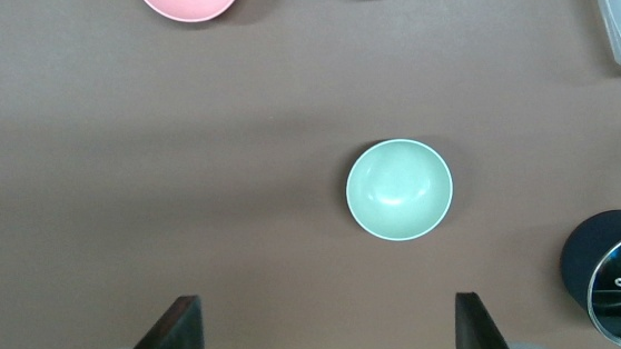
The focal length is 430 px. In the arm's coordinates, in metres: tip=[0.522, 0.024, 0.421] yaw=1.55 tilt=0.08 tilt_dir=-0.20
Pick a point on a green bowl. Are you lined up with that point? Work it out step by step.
Green bowl: at (398, 185)
Where the gripper would land: (351, 125)
Error right in the image ≈ 0.064 m
Error up in the image ≈ -0.083 m
Image right, in the arm's axes = (cos(yaw), sin(yaw)) = (cos(1.55), sin(1.55)) = (0.021, 1.000)
Image up, in the arm's axes = (-sin(yaw), cos(yaw)) = (-1.000, 0.021)
Move = error right * image right + error up * image up = 0.064 * (0.021, 1.000) + (-0.083) * (-1.000, 0.021) = (0.084, 0.062) m
New position = tip + move = (0.522, 0.024) + (0.084, 0.062) = (0.606, 0.086) m
Distance to move = sqrt(0.084^2 + 0.062^2) = 0.104 m
Lined up (within 0.02 m)? 0.104 >= 0.02, so no
